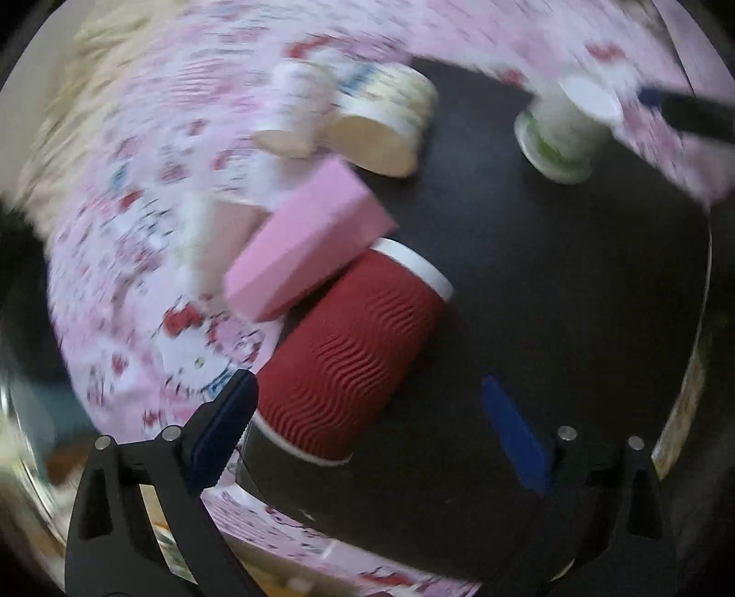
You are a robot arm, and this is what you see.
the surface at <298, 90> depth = 17.2 cm
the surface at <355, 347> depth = 14.7 cm
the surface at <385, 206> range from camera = 21.5 cm
